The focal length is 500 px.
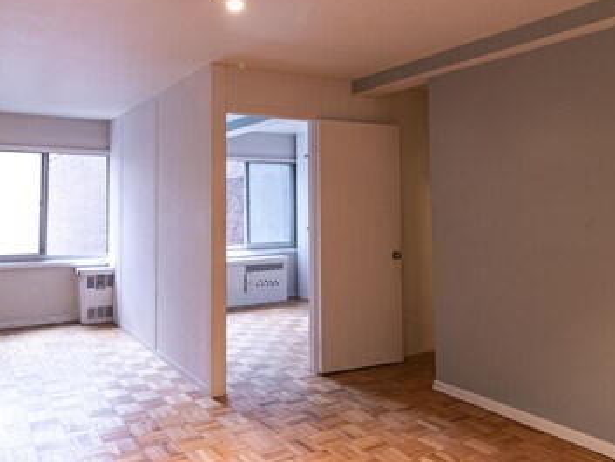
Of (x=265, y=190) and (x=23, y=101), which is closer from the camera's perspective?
(x=23, y=101)

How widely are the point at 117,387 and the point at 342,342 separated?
1.84 m

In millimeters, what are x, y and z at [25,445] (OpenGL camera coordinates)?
(-1657, -1247, -2918)

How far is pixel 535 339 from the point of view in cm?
336

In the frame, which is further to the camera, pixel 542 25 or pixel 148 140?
pixel 148 140

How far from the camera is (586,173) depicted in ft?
10.0

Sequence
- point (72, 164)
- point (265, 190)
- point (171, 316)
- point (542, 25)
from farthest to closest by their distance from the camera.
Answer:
point (265, 190) → point (72, 164) → point (171, 316) → point (542, 25)

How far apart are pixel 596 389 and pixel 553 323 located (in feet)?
1.33

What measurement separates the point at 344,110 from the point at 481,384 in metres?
2.40

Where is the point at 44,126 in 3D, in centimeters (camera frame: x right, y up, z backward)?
(-318, 126, -576)

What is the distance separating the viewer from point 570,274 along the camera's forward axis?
10.4 ft

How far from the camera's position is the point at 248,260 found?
7222 mm

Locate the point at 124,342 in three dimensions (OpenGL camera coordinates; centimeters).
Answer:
(-191, -115, -519)

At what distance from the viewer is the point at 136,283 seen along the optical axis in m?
5.28

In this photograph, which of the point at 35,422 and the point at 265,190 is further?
the point at 265,190

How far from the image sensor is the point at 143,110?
5001 millimetres

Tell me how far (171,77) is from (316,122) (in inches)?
50.0

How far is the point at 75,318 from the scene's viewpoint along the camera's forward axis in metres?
6.08

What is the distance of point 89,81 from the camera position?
409cm

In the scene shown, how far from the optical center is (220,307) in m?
3.74

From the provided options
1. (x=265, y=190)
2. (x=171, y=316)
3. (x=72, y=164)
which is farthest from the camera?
(x=265, y=190)

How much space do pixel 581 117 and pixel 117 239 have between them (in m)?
4.87

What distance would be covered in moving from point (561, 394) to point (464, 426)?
61cm
